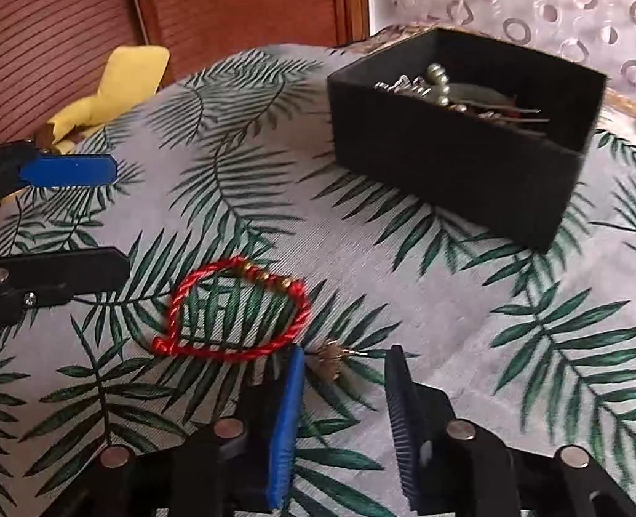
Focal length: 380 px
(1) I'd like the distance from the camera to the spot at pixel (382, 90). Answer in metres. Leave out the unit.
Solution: 0.160
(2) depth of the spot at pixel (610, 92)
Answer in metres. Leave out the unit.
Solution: 0.876
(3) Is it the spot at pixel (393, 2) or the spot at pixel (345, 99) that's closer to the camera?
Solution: spot at pixel (345, 99)
